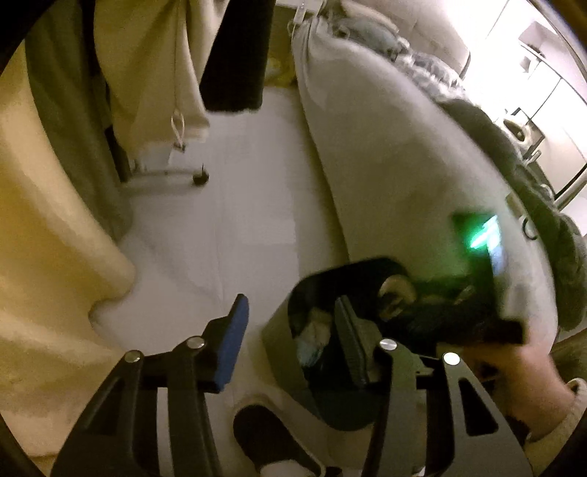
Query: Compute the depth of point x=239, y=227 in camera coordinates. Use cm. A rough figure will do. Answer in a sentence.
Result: The distance from the camera to point x=239, y=227 is 60 centimeters.
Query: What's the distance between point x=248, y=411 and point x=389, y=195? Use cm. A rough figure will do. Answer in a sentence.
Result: A string stretched from point x=248, y=411 to point x=389, y=195 would measure 54 centimeters.
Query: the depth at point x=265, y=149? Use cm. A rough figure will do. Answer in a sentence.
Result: The distance between the lens and point x=265, y=149 is 78 centimeters.
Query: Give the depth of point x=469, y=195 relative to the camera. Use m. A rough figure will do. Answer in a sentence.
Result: Measured from the camera, point x=469, y=195 is 0.27 meters away.
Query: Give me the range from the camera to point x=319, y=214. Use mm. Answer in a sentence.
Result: Along the camera's viewing axis, point x=319, y=214 is 689 millimeters out.
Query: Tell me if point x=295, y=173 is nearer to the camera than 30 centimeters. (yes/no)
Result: no
